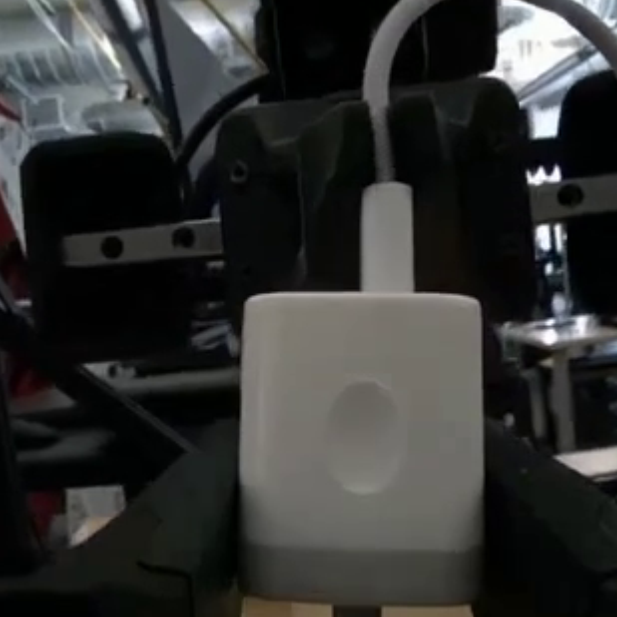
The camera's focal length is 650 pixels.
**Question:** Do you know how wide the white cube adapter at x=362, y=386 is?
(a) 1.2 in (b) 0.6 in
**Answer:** a

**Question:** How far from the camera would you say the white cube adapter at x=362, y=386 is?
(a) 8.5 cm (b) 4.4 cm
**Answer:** a

